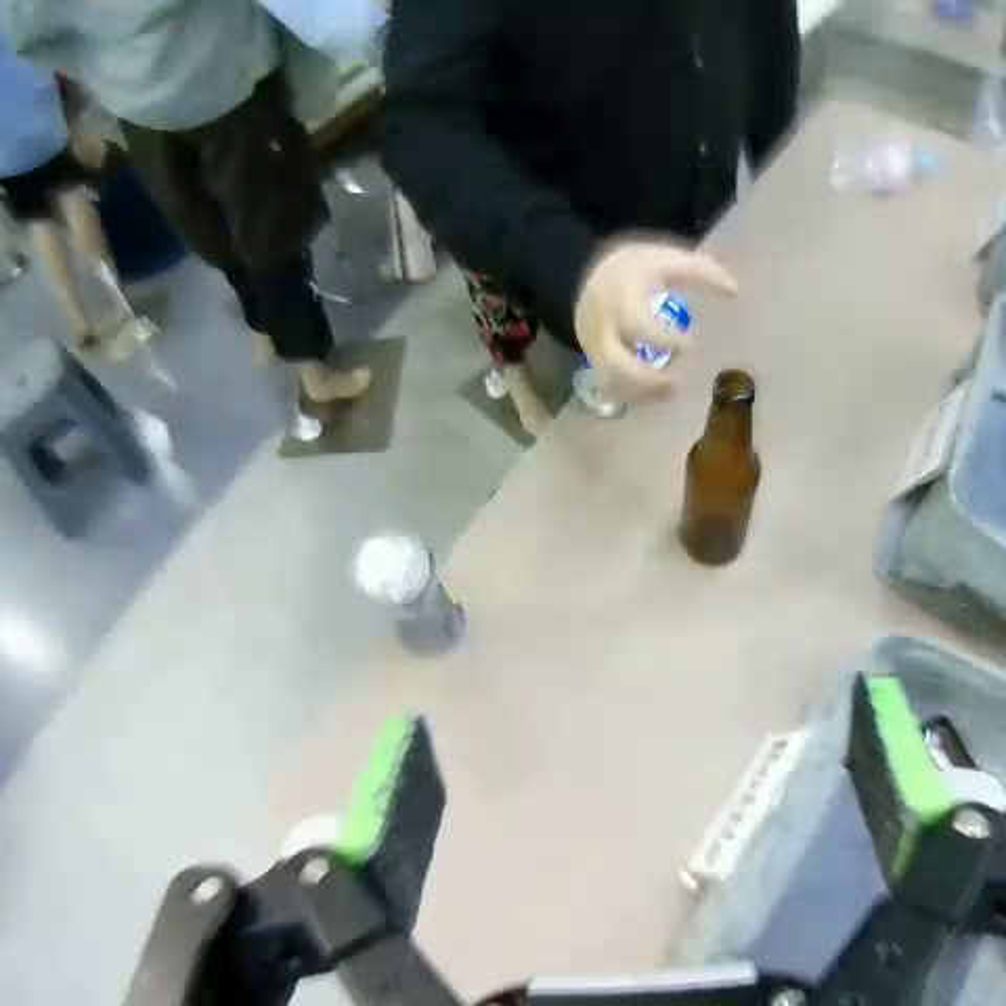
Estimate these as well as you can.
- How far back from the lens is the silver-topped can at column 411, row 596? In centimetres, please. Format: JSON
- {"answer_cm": 48.1}
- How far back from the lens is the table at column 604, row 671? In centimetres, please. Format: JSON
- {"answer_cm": 55.4}
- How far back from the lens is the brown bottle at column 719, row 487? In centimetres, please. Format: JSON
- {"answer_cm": 51.4}
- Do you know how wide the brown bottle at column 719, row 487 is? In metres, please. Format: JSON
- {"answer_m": 0.050}
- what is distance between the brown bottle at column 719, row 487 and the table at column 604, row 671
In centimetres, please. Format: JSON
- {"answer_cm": 16.1}
